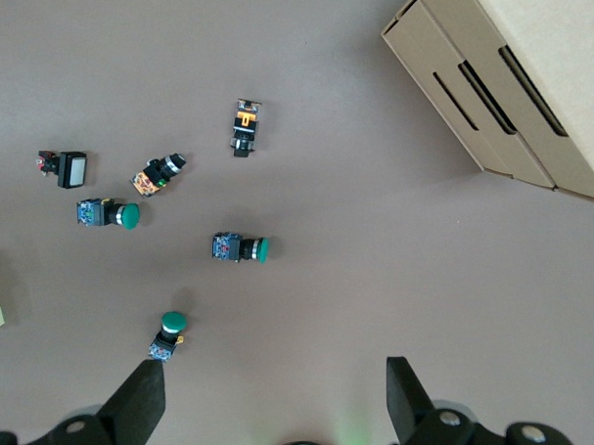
**please estimate depth for the green push buttons at (x=243, y=247)
(Unit: mm)**
about 559 millimetres

**closer one? the surface at (x=426, y=355) / the surface at (x=365, y=56)**
the surface at (x=365, y=56)

**ok so the surface at (x=342, y=415) and the surface at (x=18, y=111), which one is further away from the camera in this shot**
the surface at (x=342, y=415)

**Tell me how far into the scene the surface at (x=243, y=392) sits, measured from the camera. (Unit: mm)**
about 650 millimetres

**the surface at (x=592, y=66) or the surface at (x=215, y=378) nearer to camera**
the surface at (x=592, y=66)

**distance the surface at (x=365, y=56) and the green push buttons at (x=243, y=247)
(Unit: mm)**
about 316 millimetres

